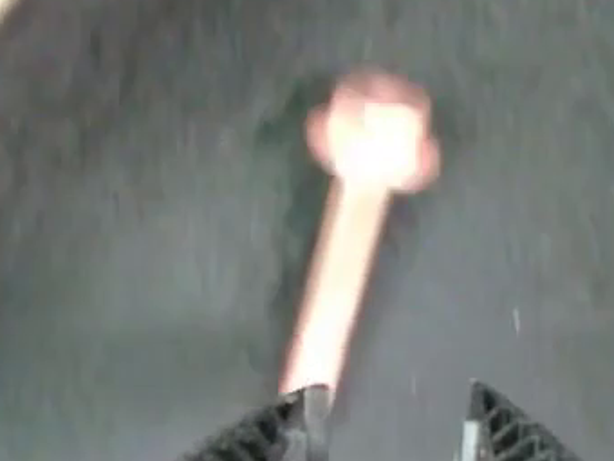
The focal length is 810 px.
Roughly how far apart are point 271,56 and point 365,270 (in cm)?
4.3

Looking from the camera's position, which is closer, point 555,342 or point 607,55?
point 607,55

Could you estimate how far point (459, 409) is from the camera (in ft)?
0.59

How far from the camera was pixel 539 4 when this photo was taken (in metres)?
0.14

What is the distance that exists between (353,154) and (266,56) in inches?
0.84

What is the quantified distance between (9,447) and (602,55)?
14.6cm

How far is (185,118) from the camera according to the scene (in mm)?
146

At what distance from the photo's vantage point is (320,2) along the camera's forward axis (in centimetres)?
13.6

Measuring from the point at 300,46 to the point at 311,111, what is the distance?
1.1cm

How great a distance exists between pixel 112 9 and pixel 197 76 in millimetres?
16

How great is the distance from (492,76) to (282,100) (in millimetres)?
36

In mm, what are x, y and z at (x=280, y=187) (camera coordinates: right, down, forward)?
(-5, -8, 152)

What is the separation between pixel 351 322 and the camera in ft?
0.54

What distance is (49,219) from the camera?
0.16 m

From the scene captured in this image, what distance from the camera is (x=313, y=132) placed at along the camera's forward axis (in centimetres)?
14.7

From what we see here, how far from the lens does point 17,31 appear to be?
140 mm

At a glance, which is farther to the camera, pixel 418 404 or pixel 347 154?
pixel 418 404

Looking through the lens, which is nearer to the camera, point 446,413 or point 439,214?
point 439,214

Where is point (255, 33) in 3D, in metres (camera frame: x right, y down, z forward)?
(-0.008, -0.032, 0.139)

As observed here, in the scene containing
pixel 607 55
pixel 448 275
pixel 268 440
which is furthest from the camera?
pixel 448 275

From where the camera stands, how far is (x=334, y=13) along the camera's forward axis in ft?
0.45

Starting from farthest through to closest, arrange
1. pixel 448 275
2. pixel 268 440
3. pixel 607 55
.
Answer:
pixel 448 275, pixel 607 55, pixel 268 440

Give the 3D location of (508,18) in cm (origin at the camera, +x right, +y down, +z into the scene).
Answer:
(3.4, -3.5, 13.6)
